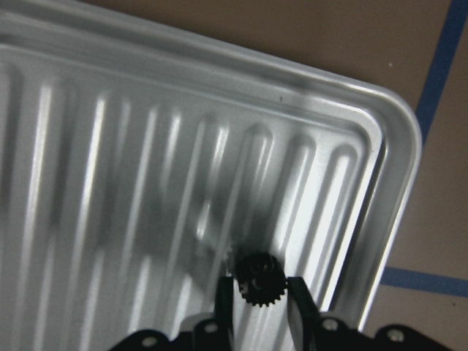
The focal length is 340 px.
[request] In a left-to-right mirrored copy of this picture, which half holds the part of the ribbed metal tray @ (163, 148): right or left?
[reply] right
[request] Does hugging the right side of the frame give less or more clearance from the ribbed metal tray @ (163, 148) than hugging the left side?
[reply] more
